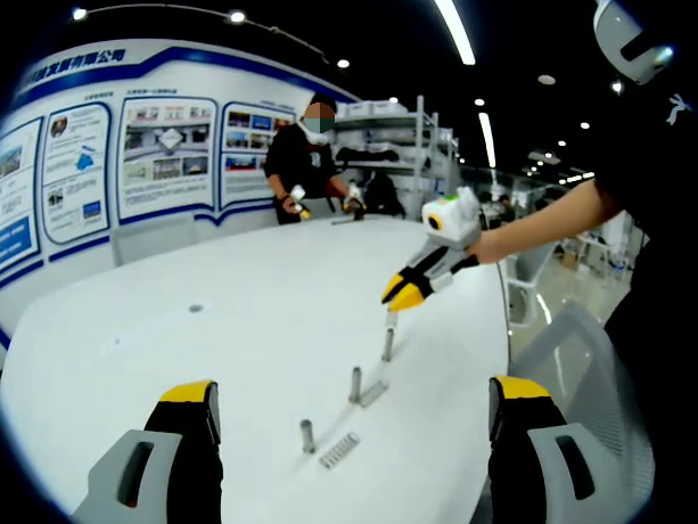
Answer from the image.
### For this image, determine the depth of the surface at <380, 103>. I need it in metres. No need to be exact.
2.3 metres

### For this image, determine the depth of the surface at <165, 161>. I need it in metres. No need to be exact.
1.5 metres

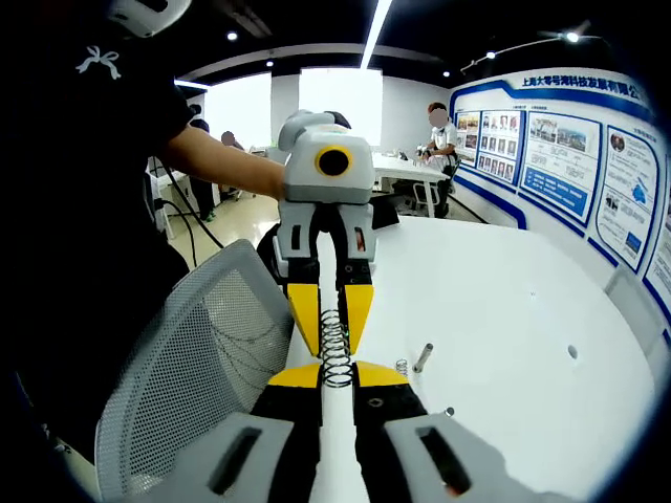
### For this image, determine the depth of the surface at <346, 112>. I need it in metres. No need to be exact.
3.8 metres

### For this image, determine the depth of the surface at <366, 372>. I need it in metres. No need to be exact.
0.1 metres

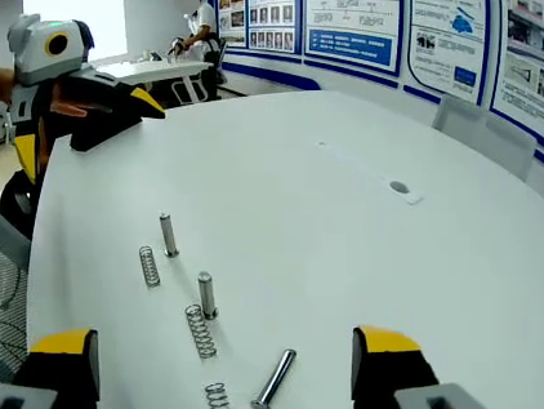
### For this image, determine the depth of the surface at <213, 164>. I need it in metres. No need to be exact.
0.5 metres

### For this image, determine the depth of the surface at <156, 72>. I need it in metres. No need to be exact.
1.9 metres

